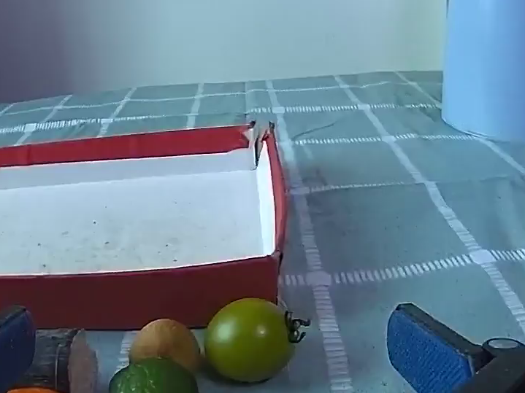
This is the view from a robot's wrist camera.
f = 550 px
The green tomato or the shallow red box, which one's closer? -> I'd say the green tomato.
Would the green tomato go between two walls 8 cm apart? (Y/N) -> Y.
